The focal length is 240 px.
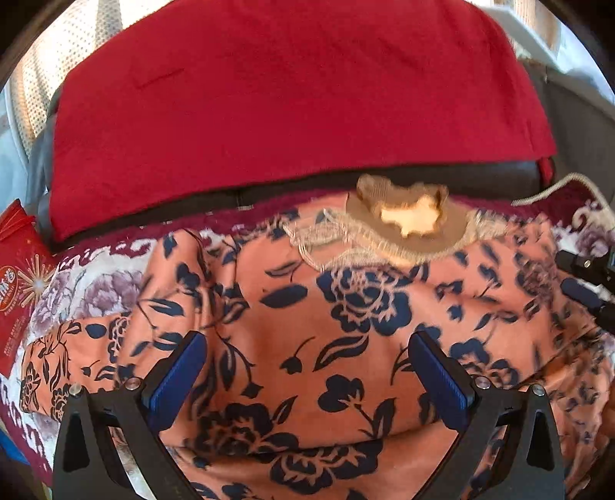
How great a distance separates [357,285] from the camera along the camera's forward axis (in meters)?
0.200

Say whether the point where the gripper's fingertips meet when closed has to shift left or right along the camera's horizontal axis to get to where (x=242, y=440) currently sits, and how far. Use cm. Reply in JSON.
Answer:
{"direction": "left", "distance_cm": 4.2}

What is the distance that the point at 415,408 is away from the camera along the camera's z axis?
12.0 centimetres

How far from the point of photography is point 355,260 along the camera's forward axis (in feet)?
0.721

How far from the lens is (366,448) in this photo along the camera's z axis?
10.7 centimetres

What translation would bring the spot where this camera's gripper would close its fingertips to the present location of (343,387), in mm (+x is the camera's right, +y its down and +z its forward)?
(24, 48, 11)

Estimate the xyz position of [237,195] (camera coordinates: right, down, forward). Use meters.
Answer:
(-0.114, -0.112, 0.364)

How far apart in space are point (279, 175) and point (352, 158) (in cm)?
11.6

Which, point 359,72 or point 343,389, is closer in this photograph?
point 343,389

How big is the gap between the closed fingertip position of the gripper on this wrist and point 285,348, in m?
0.050

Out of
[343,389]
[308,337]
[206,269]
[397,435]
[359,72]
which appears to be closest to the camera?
[397,435]

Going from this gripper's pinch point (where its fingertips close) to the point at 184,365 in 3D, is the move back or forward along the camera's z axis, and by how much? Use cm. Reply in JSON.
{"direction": "back", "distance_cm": 4.9}

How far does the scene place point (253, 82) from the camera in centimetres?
30.1

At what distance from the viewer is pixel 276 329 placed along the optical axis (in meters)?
0.181

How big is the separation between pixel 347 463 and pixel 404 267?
0.178 meters

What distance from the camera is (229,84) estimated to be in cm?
30.0

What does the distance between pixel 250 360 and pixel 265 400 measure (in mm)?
33

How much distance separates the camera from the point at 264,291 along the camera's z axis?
0.211 m

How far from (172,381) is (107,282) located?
295 millimetres

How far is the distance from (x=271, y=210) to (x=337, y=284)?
0.532 feet

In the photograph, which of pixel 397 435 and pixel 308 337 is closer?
pixel 397 435

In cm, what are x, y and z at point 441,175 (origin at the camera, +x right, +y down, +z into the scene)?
(22.6, -14.8, 33.2)

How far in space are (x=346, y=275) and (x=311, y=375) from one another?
94 millimetres

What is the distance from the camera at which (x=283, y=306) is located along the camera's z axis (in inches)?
7.70

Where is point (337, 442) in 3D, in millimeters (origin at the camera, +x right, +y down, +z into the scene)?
(18, 109, 113)

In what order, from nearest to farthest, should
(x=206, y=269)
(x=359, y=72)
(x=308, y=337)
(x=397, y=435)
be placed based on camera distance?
(x=397, y=435) < (x=308, y=337) < (x=206, y=269) < (x=359, y=72)

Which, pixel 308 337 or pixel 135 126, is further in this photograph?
pixel 135 126
